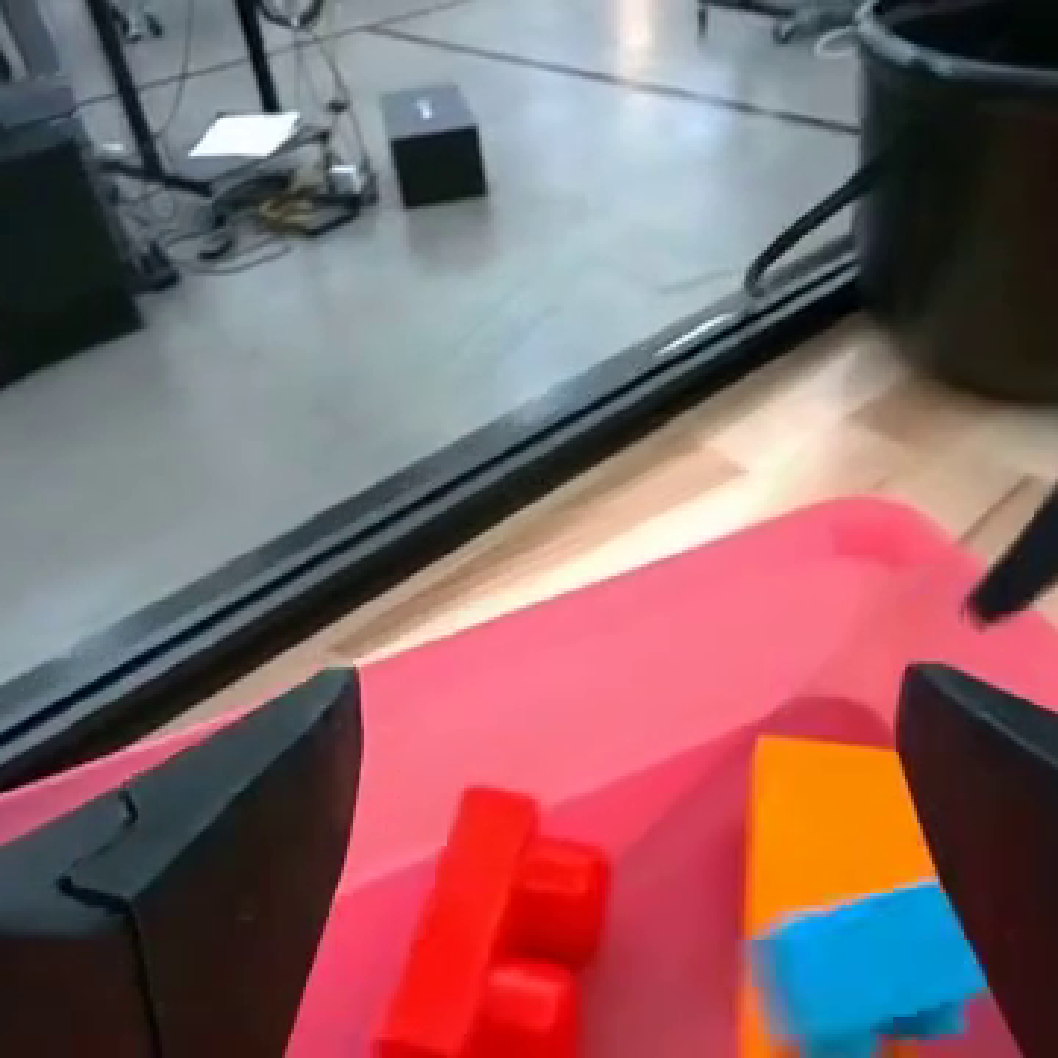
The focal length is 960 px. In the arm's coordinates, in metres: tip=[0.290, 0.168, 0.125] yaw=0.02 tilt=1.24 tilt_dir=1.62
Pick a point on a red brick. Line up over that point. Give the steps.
Red brick: at (495, 912)
Spot straight below the gripper: below the picture
Offset right in the picture ≈ -0.033 m
Offset up in the picture ≈ 0.038 m
Picture right, in the arm's axes = (cos(yaw), sin(yaw)) = (cos(0.02), sin(0.02)) = (1.000, 0.020)
Picture up, in the arm's axes = (-sin(yaw), cos(yaw)) = (-0.020, 1.000)
Move = offset right · picture right + offset up · picture up = -0.033 · (1.000, 0.020) + 0.038 · (-0.020, 1.000) = (-0.034, 0.037) m
Goal = tip + move = (0.290, 0.168) + (-0.034, 0.037) = (0.256, 0.205) m
Length of the move = √((-0.034)² + 0.037²) = 0.050 m
Lined up to begin with (within 0.02 m)? 0.050 ≥ 0.02, so no
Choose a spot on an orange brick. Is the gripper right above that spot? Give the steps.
Orange brick: at (830, 833)
Spot straight below the gripper: below the picture
Offset right in the picture ≈ 0.043 m
Offset up in the picture ≈ 0.051 m
Picture right, in the arm's axes = (cos(yaw), sin(yaw)) = (cos(0.02), sin(0.02)) = (1.000, 0.020)
Picture up, in the arm's axes = (-sin(yaw), cos(yaw)) = (-0.020, 1.000)
Move = offset right · picture right + offset up · picture up = 0.043 · (1.000, 0.020) + 0.051 · (-0.020, 1.000) = (0.042, 0.052) m
Goal = tip + move = (0.290, 0.168) + (0.042, 0.052) = (0.332, 0.220) m
Length of the move = √(0.042² + 0.052²) = 0.067 m
Lined up (within 0.02 m)? 0.067 ≥ 0.02, so no
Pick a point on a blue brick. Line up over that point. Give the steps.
Blue brick: at (868, 962)
Spot straight below the gripper: below the picture
Offset right in the picture ≈ 0.036 m
Offset up in the picture ≈ 0.005 m
Picture right, in the arm's axes = (cos(yaw), sin(yaw)) = (cos(0.02), sin(0.02)) = (1.000, 0.020)
Picture up, in the arm's axes = (-sin(yaw), cos(yaw)) = (-0.020, 1.000)
Move = offset right · picture right + offset up · picture up = 0.036 · (1.000, 0.020) + 0.005 · (-0.020, 1.000) = (0.036, 0.006) m
Goal = tip + move = (0.290, 0.168) + (0.036, 0.006) = (0.326, 0.174) m
Length of the move = √(0.036² + 0.006²) = 0.036 m
Lined up to begin with (within 0.02 m)? 0.036 ≥ 0.02, so no
